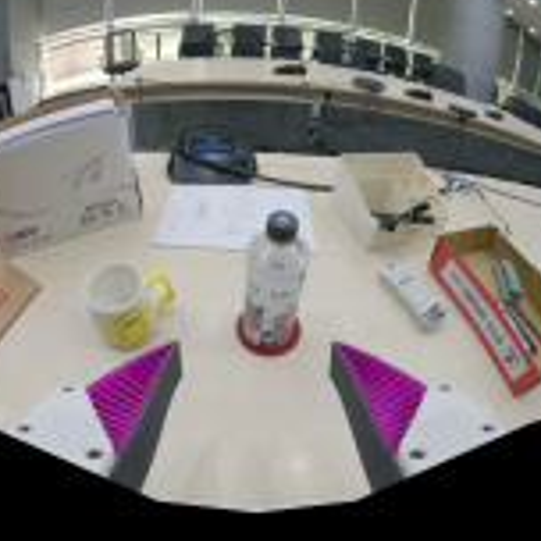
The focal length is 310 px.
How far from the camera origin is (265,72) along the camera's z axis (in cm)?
168.0

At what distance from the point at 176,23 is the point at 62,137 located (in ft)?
15.584

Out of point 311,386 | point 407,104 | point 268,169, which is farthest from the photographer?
point 407,104

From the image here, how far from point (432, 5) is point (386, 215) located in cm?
653.8

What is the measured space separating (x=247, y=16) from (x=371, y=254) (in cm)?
495.2

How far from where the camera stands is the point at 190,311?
17.43 inches

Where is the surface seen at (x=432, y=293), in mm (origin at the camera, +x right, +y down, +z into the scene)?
(290, 49, 506)

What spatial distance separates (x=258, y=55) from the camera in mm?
3722

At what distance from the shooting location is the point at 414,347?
1.402ft

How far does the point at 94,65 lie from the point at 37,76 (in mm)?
1010

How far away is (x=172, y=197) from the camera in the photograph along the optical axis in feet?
2.063

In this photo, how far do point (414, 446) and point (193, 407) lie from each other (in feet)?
1.069

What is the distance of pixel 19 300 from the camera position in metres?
0.390

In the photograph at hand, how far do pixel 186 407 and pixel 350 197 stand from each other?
46.5 cm

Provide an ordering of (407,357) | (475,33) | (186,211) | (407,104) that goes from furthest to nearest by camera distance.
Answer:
(475,33)
(407,104)
(186,211)
(407,357)

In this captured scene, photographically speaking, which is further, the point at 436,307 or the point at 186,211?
the point at 186,211

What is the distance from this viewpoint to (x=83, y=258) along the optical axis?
48.5 centimetres

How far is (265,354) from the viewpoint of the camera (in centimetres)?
40.5

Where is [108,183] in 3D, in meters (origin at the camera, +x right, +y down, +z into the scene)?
(-0.287, -0.148, 0.482)

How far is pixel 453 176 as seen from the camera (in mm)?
845

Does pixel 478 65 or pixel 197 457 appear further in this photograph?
pixel 478 65

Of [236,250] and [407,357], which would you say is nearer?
[407,357]

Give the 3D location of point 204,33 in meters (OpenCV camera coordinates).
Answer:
(-0.904, -3.260, 3.332)
